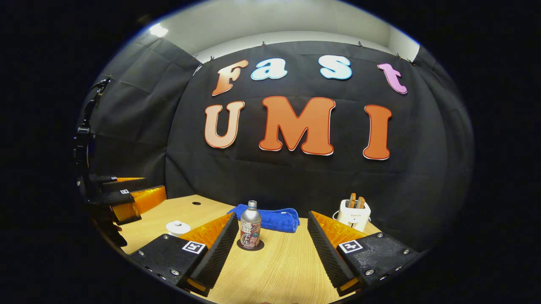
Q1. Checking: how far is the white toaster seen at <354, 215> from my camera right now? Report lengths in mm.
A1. 348 millimeters

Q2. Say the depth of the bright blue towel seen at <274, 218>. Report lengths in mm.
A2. 597 millimeters

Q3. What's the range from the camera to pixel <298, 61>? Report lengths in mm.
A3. 660 millimeters

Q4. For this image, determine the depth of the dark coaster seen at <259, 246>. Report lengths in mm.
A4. 354 millimeters

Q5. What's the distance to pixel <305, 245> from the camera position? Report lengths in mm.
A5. 371 millimeters

